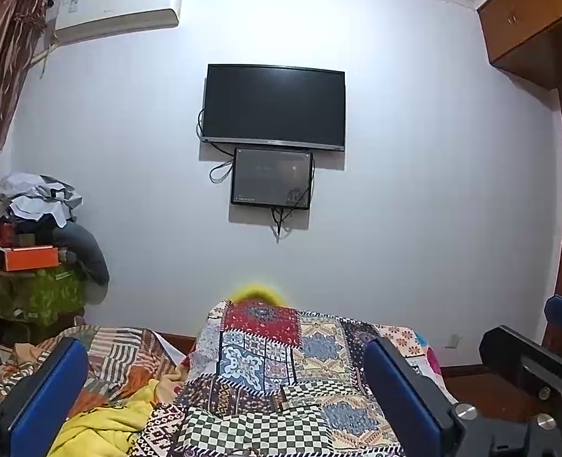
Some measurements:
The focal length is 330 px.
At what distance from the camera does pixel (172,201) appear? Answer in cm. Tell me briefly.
Maybe 172 cm.
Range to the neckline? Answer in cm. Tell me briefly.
I don't see any neckline in this image.
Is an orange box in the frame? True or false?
true
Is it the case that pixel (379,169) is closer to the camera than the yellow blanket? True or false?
false
